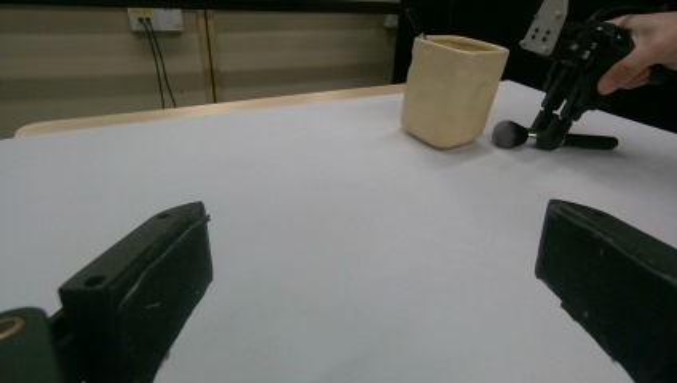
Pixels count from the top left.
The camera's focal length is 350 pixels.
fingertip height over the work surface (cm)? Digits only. 10.1
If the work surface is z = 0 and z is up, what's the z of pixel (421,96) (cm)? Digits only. 5.3
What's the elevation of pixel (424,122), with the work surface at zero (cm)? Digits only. 2.7
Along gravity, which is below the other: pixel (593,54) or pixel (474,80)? pixel (474,80)
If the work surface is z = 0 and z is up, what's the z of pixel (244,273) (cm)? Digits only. 0.0
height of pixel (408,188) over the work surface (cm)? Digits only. 0.0
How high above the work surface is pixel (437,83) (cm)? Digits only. 7.3
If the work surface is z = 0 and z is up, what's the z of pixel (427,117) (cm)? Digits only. 3.4
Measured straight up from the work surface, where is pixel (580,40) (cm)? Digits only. 12.4
